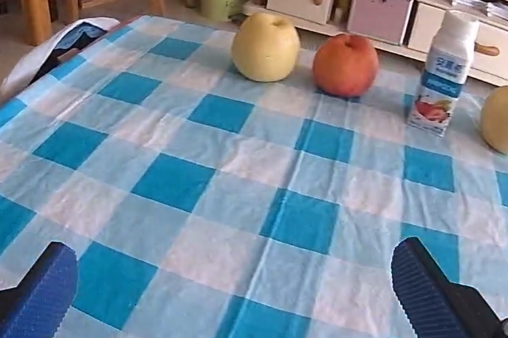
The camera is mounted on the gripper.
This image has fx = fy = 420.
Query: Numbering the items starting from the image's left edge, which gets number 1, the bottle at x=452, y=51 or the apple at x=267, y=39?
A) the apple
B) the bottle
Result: A
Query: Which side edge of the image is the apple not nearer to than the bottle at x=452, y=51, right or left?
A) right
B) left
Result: A
